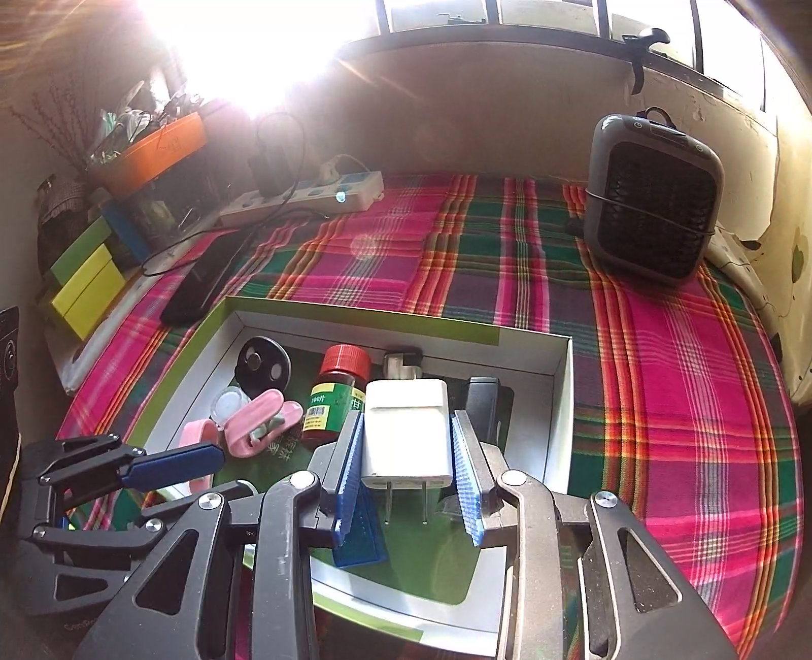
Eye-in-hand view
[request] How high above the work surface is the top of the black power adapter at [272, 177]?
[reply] about 8.8 centimetres
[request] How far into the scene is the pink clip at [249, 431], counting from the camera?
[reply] about 14.8 centimetres
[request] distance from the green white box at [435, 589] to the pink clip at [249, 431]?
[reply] about 12.2 centimetres
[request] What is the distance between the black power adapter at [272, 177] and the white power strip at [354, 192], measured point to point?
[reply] about 13.3 centimetres
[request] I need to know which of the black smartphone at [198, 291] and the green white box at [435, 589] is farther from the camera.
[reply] the black smartphone
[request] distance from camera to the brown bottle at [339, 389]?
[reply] about 14.9 centimetres
